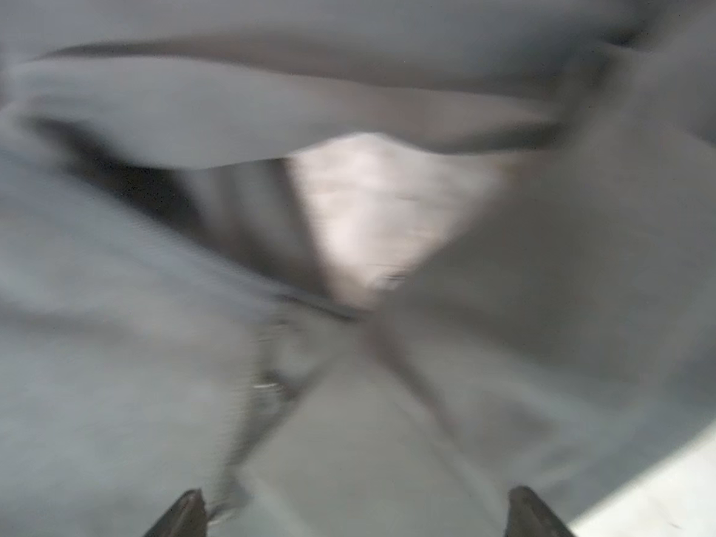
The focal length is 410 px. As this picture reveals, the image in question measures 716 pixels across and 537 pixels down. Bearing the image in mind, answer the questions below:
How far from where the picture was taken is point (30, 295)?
0.141 meters

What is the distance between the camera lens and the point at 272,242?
0.160 metres

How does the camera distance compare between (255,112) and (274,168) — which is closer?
(255,112)

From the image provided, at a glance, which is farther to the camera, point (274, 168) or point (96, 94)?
point (274, 168)

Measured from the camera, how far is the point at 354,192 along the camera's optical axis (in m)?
0.168

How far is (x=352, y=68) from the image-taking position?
0.508ft

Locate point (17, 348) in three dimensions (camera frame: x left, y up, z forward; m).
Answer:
(0.118, -0.026, 0.140)

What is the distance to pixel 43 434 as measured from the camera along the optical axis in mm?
142

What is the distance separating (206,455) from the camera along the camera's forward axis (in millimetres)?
146

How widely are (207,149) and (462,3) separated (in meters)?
0.104

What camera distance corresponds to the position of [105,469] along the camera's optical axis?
5.73 inches

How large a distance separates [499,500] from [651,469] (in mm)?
55

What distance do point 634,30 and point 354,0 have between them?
100 millimetres

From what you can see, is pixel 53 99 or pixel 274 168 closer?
pixel 53 99

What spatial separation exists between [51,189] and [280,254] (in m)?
0.081

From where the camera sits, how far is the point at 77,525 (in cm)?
14.7

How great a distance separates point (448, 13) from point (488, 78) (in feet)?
0.086

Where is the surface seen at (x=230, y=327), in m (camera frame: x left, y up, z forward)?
(0.046, -0.020, 0.148)

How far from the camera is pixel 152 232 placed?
5.57 inches

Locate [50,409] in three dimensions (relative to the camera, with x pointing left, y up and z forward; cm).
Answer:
(10.8, -4.6, 14.2)

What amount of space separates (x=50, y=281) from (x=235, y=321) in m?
0.064
